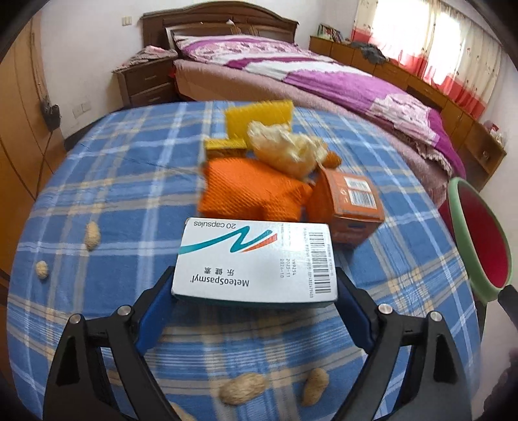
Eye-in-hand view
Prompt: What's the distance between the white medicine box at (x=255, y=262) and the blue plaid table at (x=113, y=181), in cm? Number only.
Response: 18.7

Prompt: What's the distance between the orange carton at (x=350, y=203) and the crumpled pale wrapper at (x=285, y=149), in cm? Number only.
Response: 6.8

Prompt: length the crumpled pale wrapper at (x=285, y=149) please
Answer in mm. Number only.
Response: 73

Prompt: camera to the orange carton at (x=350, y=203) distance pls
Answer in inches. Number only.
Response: 4.8

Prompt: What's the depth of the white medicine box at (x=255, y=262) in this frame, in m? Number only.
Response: 0.103

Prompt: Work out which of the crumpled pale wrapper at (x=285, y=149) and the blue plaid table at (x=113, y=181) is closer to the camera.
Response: crumpled pale wrapper

